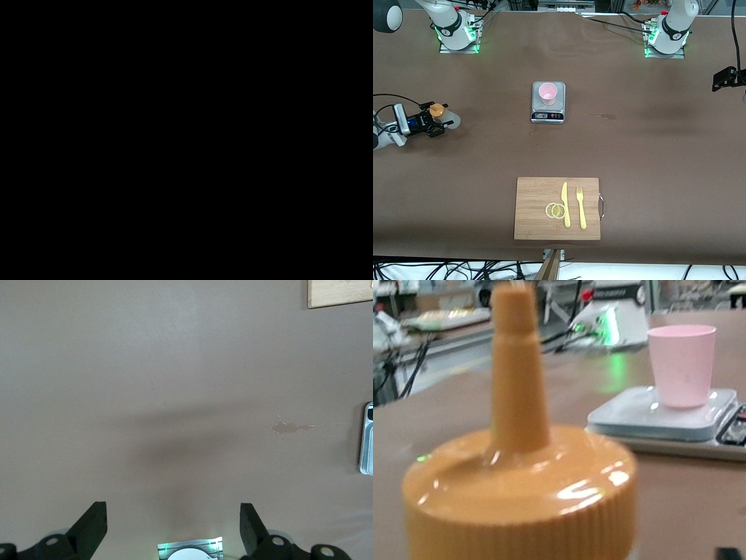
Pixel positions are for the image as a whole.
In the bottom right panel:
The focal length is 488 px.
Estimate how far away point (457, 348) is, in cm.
177.5
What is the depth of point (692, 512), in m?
0.392
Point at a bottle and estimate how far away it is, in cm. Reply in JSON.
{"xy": [519, 520], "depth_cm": 8.7}
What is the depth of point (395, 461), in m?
0.565
